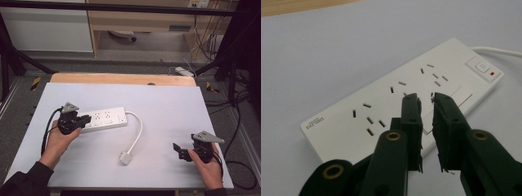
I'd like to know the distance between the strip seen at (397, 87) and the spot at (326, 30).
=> 15.4 centimeters.
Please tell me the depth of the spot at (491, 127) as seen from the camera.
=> 18.9 centimeters.
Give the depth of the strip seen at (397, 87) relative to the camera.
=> 18.1 centimeters.
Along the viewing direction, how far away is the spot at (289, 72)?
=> 21.5 centimeters.
